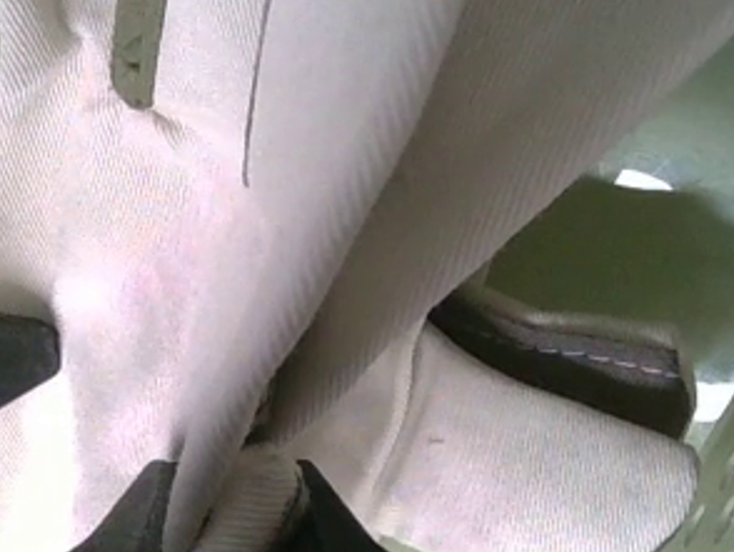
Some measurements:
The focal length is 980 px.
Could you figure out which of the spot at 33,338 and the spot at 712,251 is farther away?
The spot at 712,251 is the more distant one.
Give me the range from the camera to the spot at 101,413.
The spot at 101,413 sits about 16.8 cm away.
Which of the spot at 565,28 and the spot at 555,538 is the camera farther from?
That's the spot at 555,538.
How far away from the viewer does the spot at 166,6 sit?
The camera is 12.6 cm from the spot at 166,6.
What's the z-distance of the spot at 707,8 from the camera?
Somewhere near 11.3 cm.
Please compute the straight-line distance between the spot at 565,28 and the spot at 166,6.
Roughly 4.9 cm in a straight line.
